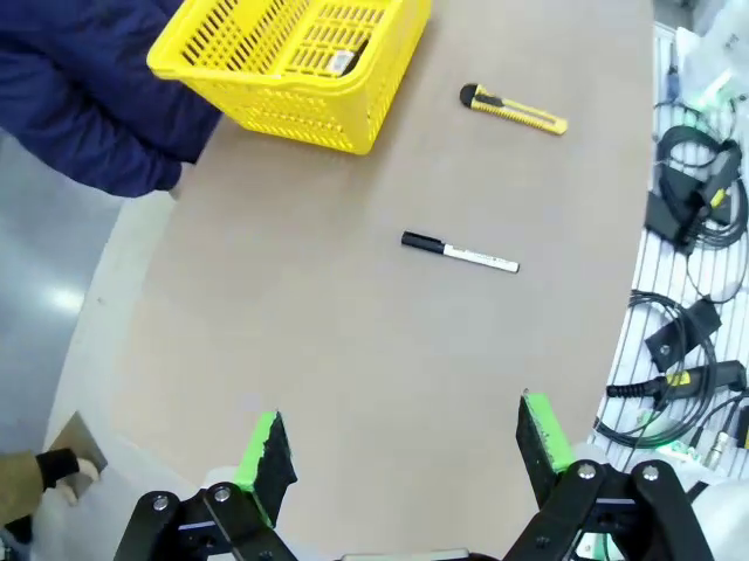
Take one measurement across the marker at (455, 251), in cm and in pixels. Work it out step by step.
Physical span ≈ 13.9 cm
Endpoints: (401, 237), (519, 268)
Apparent span = √((519 - 401)² + (268 - 237)²) = 122 px
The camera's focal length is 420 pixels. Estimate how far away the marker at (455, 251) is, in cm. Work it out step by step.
Distance from the camera = focal length × physical span / apparent span = 420 × 13.9 / 122 = 47.9 cm
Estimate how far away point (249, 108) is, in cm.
44.9
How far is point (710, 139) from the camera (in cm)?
58.7
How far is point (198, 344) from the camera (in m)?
0.500
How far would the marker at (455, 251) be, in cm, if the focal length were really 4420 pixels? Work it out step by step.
Distance from the camera = focal length × physical span / apparent span = 4420 × 13.9 / 122 = 503.6 cm
